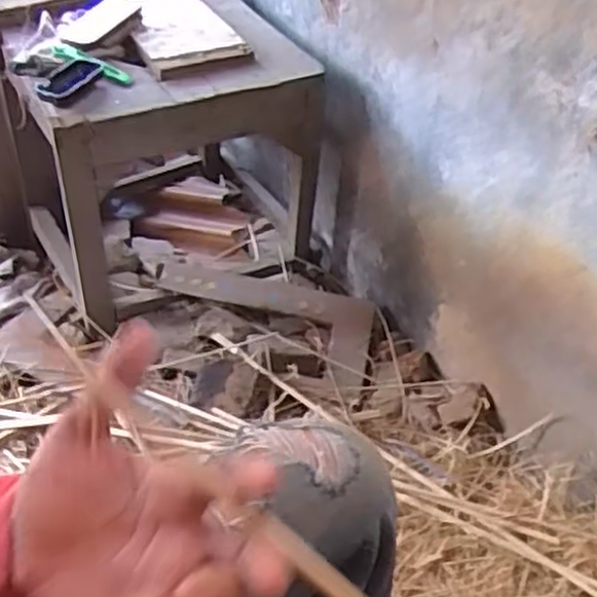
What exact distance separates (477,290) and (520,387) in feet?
0.507

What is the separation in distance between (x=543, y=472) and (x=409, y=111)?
0.542 metres

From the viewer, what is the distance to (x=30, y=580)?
36.6 centimetres

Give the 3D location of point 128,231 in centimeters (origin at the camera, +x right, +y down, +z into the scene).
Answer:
(-36.3, -14.3, 162.8)

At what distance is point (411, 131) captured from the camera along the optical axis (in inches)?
44.60

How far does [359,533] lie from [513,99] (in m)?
0.634

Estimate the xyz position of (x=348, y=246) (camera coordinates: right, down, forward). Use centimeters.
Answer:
(9.1, -9.4, 139.0)

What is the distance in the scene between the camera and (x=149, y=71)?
119.1 cm

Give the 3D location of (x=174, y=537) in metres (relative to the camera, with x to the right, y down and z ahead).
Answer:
(-0.058, 0.112, 0.350)

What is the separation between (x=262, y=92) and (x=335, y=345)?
0.434 metres

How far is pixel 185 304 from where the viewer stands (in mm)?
1369

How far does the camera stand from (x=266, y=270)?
55.46 inches

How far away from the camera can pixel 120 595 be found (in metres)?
0.344

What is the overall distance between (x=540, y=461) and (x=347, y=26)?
27.32 inches

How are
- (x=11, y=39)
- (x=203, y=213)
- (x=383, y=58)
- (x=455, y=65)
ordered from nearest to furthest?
(x=455, y=65) < (x=383, y=58) < (x=11, y=39) < (x=203, y=213)

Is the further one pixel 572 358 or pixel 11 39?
pixel 11 39

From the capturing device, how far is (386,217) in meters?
1.279

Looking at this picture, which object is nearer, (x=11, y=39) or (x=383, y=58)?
(x=383, y=58)

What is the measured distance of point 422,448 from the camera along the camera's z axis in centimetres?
114.4

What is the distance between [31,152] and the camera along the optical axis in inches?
54.54

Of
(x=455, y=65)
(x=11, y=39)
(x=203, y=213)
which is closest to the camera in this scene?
(x=455, y=65)

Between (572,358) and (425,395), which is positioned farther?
(425,395)

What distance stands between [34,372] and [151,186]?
554mm
